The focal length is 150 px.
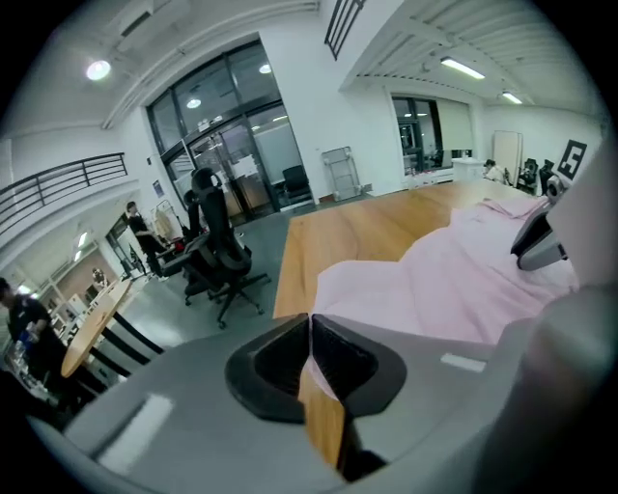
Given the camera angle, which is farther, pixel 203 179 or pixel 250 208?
pixel 250 208

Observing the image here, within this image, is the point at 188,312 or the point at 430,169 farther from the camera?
the point at 430,169

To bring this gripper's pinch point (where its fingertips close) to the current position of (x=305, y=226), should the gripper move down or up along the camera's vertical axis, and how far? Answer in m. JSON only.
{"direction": "up", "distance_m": 0.110}

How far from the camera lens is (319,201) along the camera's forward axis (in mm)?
3347

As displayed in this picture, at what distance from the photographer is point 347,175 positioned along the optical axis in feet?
9.76

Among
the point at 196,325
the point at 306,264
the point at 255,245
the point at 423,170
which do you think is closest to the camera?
the point at 306,264

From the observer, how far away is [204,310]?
1.33 metres

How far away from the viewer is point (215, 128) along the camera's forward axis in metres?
2.56

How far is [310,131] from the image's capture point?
102.21 inches

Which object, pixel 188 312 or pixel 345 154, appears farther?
pixel 345 154

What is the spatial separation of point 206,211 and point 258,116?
3.33m

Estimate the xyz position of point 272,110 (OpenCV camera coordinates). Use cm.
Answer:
(-78.2, -305.2, 256.5)

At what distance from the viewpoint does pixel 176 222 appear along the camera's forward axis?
3.20 meters

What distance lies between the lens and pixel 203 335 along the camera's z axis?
1048 mm

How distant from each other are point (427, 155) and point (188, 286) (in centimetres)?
567.5

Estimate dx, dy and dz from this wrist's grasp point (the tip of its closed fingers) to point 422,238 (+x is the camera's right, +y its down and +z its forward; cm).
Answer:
(18.6, -6.3, 9.8)

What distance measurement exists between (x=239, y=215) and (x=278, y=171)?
5.148ft

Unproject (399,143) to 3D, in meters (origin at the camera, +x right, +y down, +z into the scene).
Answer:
(2.194, -2.421, 2.717)

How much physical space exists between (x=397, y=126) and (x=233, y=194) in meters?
4.37

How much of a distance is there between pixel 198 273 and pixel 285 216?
254.9cm

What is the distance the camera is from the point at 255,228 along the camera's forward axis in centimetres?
318.7

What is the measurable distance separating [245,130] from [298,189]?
6.263 feet

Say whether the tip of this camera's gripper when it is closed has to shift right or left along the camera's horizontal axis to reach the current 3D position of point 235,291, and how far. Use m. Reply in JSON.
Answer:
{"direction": "left", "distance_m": 0.658}

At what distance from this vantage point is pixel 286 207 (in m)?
3.68

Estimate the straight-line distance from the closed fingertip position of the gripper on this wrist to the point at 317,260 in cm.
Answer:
17.7

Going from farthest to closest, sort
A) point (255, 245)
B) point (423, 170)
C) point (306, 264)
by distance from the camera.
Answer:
point (423, 170) → point (255, 245) → point (306, 264)

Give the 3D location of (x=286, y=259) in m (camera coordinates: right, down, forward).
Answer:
(-0.047, 0.033, 0.320)
